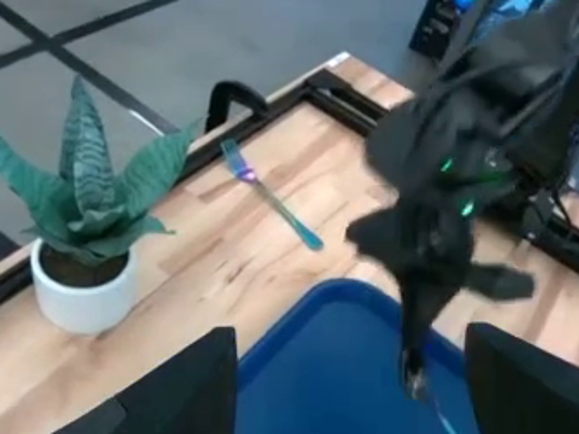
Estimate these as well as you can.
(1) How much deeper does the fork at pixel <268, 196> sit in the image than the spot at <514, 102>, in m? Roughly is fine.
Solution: 0.34 m.
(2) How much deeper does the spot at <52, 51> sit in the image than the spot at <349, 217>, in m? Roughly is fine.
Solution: 1.52 m.
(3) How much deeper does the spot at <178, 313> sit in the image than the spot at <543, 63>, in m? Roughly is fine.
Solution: 0.19 m.
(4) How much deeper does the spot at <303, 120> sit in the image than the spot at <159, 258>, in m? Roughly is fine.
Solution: 0.25 m.
